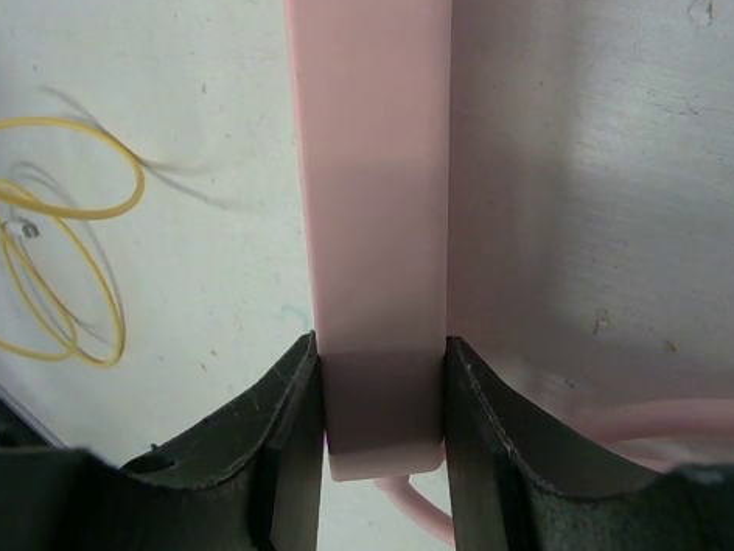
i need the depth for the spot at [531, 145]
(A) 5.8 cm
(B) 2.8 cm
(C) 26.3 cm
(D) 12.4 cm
(D)
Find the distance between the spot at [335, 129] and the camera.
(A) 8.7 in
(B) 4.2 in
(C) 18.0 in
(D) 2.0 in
(B)
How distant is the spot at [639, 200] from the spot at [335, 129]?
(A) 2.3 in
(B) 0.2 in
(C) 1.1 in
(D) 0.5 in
(A)
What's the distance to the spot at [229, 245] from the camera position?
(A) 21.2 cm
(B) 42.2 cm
(A)
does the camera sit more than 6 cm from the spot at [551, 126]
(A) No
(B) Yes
(B)
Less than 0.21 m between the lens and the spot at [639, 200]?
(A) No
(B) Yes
(B)
